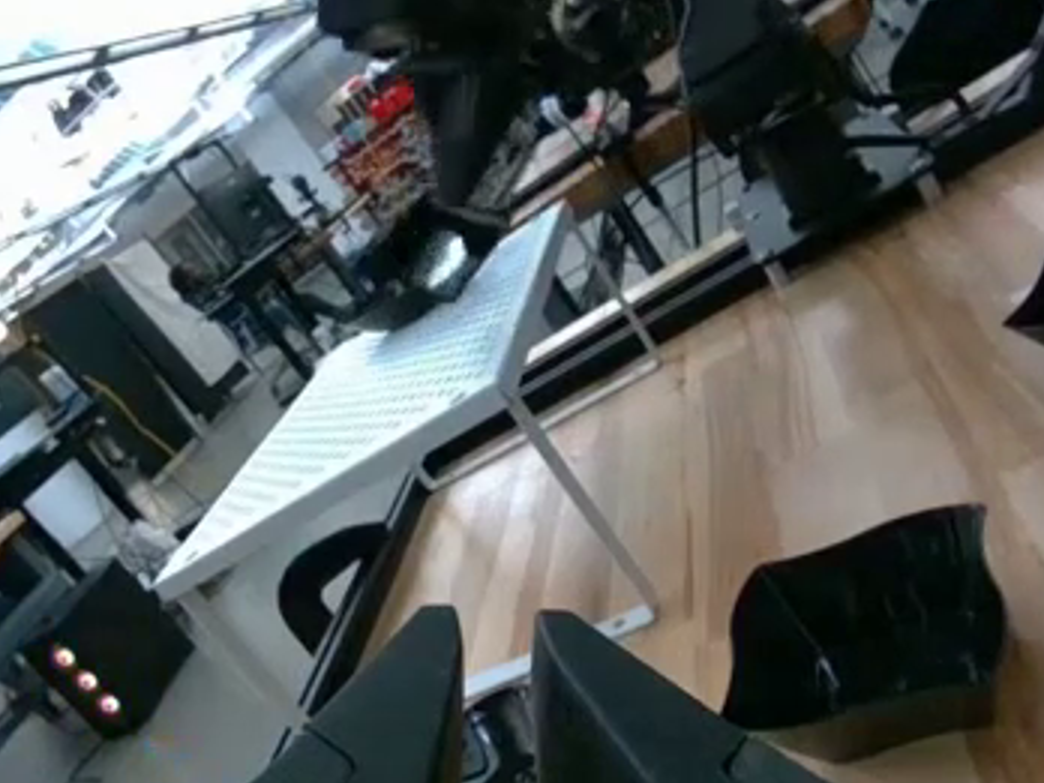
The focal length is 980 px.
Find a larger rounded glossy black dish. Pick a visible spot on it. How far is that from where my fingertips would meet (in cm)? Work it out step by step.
Where the fingertips would meet: at (510, 662), depth ≈ 11.0 cm
Larger rounded glossy black dish: at (871, 619), depth ≈ 34.6 cm
Ahead = object depth - fingertip depth = 34.6 - 11.0 = 23.6 cm
Right of the fingertips ≈ 15.1 cm
Down from the fingertips ≈ 2.6 cm
Distance = √(ahead² + right² + down²) = √(23.6² + 15.1² + 2.6²) = 28.1 cm
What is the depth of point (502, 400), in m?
0.413
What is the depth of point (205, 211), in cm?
482.4
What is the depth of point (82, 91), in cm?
460.8
